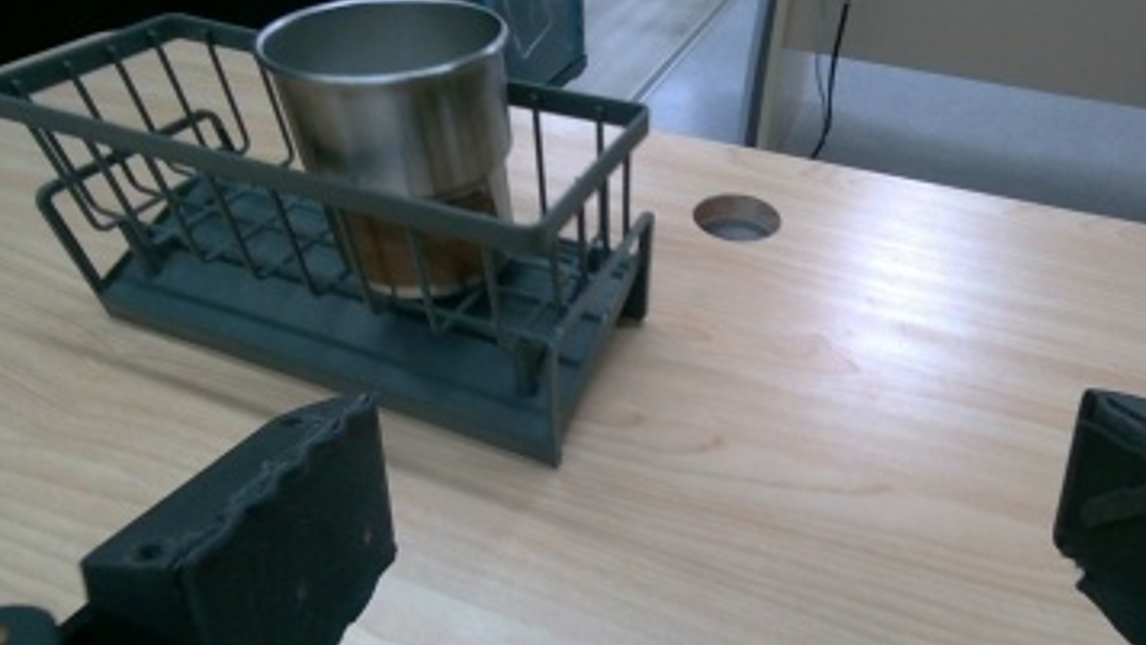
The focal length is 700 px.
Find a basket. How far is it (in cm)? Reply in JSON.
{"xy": [191, 213], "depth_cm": 32.0}
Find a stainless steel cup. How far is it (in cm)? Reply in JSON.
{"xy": [377, 139], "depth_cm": 20.8}
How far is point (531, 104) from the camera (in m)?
0.27
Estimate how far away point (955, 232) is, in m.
0.39
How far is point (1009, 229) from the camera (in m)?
0.40
